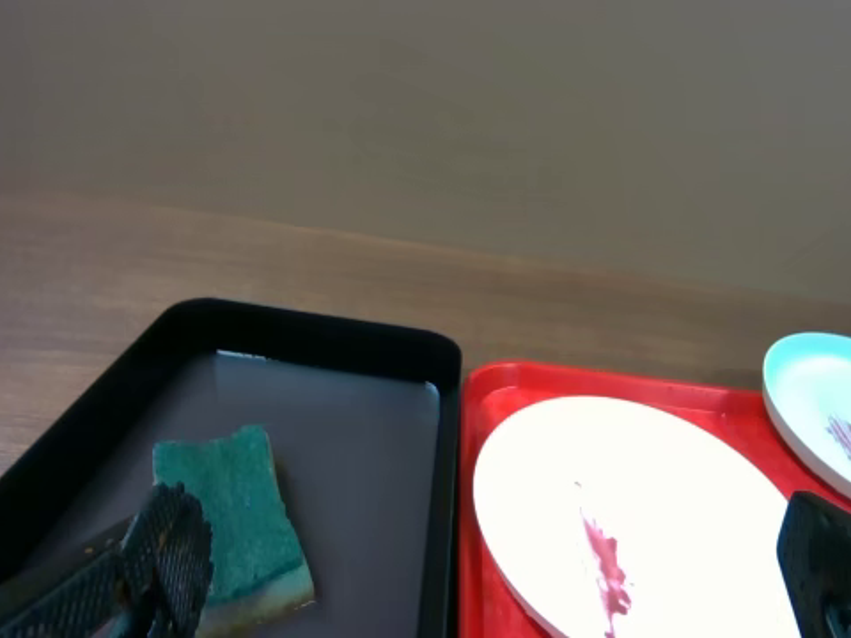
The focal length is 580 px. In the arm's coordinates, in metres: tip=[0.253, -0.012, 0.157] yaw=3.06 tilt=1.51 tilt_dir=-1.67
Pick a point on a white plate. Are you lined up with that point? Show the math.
White plate: pixel (596, 459)
Where the gripper would land if lowered vertically: below the picture
Error right in the picture ≈ 0.096 m
Error up in the picture ≈ 0.201 m
Picture right, in the arm's axes = (cos(yaw), sin(yaw)) = (cos(3.06), sin(3.06)) = (-0.997, 0.082)
Picture up, in the arm's axes = (-sin(yaw), cos(yaw)) = (-0.082, -0.997)
Move = error right × picture right + error up × picture up = 0.096 × (-0.997, 0.082) + 0.201 × (-0.082, -0.997) = (-0.112, -0.193) m
New position = tip + move = (0.253, -0.012) + (-0.112, -0.193) = (0.141, -0.205) m
Distance to move = √((-0.112)² + (-0.193)²) = 0.223 m
Lined up (within 0.02 m)? 0.223 ≥ 0.02, so no
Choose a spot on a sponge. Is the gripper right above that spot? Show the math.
Sponge: pixel (263, 585)
Where the gripper would land if lowered vertically: below the picture
Error right in the picture ≈ -0.066 m
Error up in the picture ≈ 0.080 m
Picture right, in the arm's axes = (cos(yaw), sin(yaw)) = (cos(3.06), sin(3.06)) = (-0.997, 0.082)
Picture up, in the arm's axes = (-sin(yaw), cos(yaw)) = (-0.082, -0.997)
Move = error right × picture right + error up × picture up = -0.066 × (-0.997, 0.082) + 0.080 × (-0.082, -0.997) = (0.059, -0.085) m
New position = tip + move = (0.253, -0.012) + (0.059, -0.085) = (0.312, -0.097) m
Distance to move = √(0.059² + (-0.085)²) = 0.103 m
Lined up (within 0.02 m)? 0.103 ≥ 0.02, so no
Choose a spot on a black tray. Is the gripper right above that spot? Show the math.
Black tray: pixel (344, 381)
Where the gripper would land if lowered vertically: below the picture
Error right in the picture ≈ -0.068 m
Error up in the picture ≈ 0.247 m
Picture right, in the arm's axes = (cos(yaw), sin(yaw)) = (cos(3.06), sin(3.06)) = (-0.997, 0.082)
Picture up, in the arm's axes = (-sin(yaw), cos(yaw)) = (-0.082, -0.997)
Move = error right × picture right + error up × picture up = -0.068 × (-0.997, 0.082) + 0.247 × (-0.082, -0.997) = (0.048, -0.252) m
New position = tip + move = (0.253, -0.012) + (0.048, -0.252) = (0.301, -0.264) m
Distance to move = √(0.048² + (-0.252)²) = 0.257 m
Lined up (within 0.02 m)? 0.257 ≥ 0.02, so no
